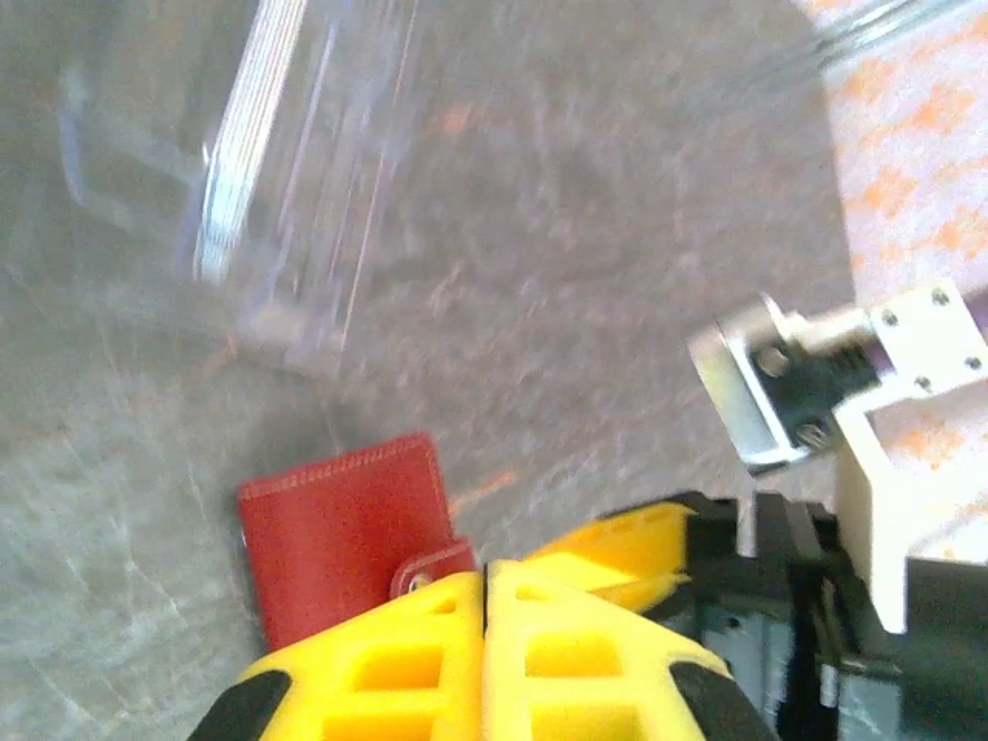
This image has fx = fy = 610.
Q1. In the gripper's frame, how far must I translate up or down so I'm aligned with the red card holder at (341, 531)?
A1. down by 2.6 in

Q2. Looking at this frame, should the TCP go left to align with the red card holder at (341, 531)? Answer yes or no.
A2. yes

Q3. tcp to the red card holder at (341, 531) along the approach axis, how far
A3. 3.6 in

